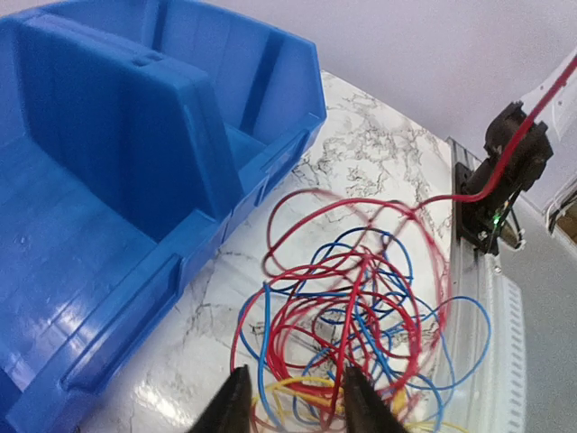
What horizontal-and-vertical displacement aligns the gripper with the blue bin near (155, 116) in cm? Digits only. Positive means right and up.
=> [-6.3, +7.9]
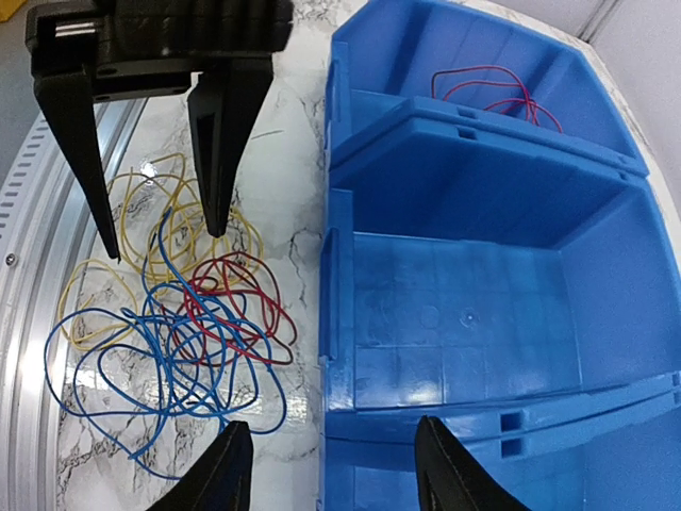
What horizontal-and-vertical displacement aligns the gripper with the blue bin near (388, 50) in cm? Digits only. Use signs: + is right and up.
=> [+5.0, +12.1]
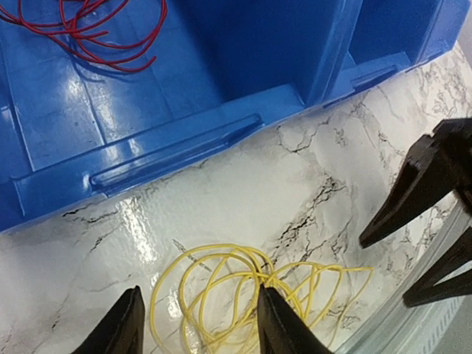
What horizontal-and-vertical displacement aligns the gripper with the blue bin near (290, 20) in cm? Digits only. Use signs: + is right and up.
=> [+4.1, +8.8]
